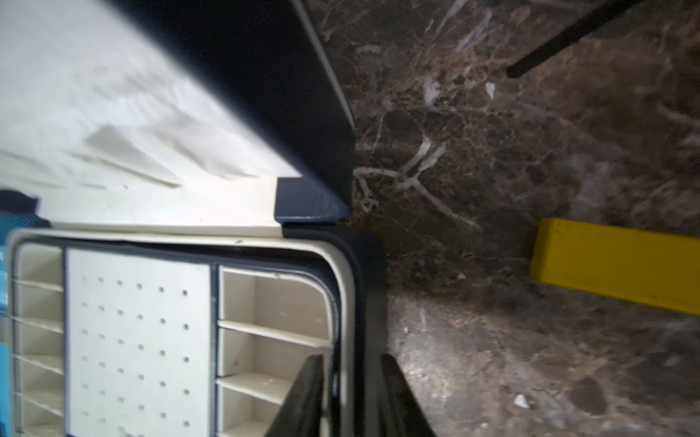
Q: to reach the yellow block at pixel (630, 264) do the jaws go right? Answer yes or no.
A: yes
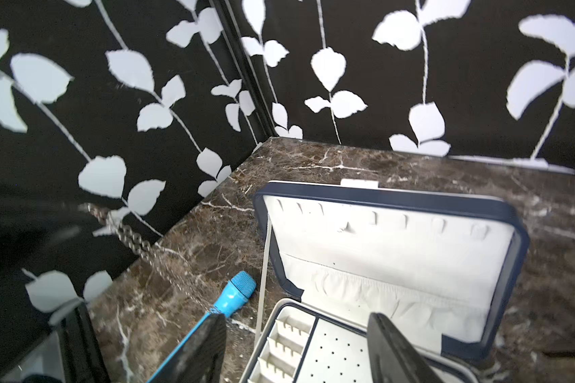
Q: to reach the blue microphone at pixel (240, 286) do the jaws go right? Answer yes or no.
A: no
